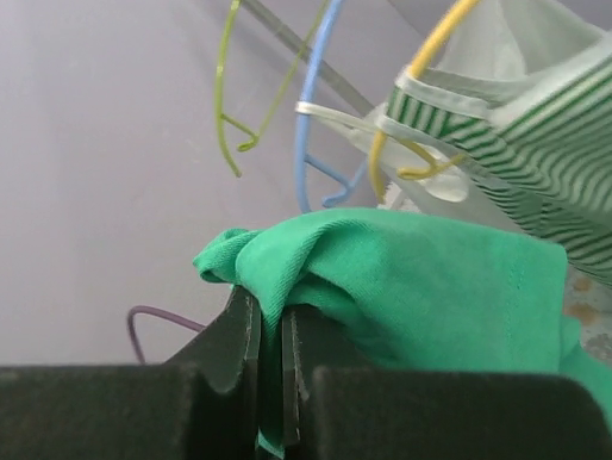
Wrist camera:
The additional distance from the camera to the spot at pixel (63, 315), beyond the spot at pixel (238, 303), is 58.0 centimetres.
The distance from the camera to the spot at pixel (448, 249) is 13.8 centimetres.
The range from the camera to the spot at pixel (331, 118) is 38.7 centimetres.
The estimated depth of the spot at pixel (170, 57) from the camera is 69.1 centimetres.
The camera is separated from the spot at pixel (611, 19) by 65.9 centimetres.
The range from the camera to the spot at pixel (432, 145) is 32.3 centimetres.
